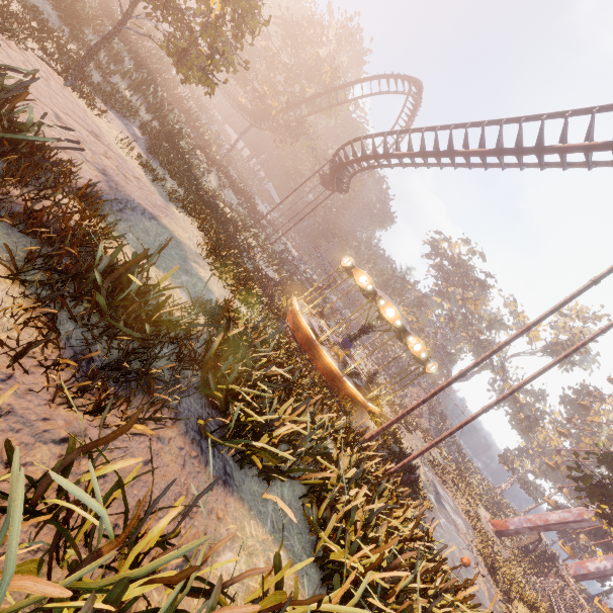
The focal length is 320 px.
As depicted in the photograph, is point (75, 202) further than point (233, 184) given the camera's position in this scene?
No

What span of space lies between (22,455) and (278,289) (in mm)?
21385

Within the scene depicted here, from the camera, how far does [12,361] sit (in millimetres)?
2858

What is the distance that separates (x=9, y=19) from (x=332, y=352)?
16.2 meters

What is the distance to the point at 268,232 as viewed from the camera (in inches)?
1682

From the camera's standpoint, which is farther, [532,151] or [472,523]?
[472,523]

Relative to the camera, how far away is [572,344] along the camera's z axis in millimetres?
53619

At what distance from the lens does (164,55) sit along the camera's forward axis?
34.7 meters

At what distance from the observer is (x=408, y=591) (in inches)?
175

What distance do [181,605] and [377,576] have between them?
8.82 ft

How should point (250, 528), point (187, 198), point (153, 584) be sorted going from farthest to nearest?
point (187, 198), point (250, 528), point (153, 584)

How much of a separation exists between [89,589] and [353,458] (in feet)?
22.6

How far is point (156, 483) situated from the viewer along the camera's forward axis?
337 cm

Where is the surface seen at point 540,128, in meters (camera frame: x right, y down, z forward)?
(9.95, -7.53, 13.70)

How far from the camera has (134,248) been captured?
6.38m

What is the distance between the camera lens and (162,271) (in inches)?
265

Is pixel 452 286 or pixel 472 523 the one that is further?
pixel 452 286

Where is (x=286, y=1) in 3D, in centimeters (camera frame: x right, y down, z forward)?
(-367, -5720, 6118)

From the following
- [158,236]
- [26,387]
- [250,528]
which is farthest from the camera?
[158,236]

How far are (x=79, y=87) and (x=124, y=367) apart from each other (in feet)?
32.8

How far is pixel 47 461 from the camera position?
267 cm

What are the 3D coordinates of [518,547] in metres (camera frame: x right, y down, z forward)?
(23.40, 26.64, 35.31)

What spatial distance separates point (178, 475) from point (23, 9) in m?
13.9
